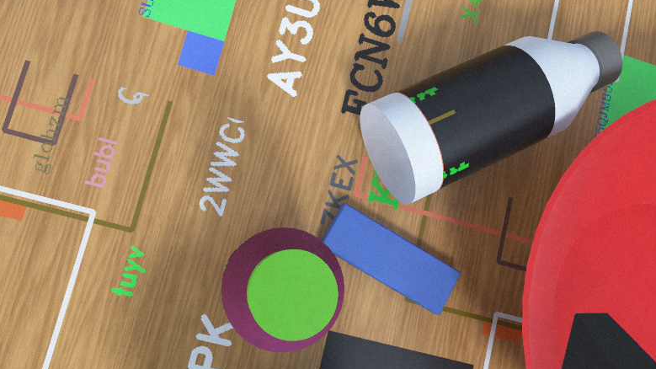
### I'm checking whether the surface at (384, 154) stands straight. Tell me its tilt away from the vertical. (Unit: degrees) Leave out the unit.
0

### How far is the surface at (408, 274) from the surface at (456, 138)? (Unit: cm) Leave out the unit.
7.7

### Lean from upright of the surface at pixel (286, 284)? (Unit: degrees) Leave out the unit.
90

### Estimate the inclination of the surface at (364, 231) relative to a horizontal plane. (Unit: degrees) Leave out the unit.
0

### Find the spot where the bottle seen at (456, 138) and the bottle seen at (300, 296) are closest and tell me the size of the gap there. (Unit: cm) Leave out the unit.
5.3

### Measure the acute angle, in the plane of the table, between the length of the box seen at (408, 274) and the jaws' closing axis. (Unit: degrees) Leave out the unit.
30

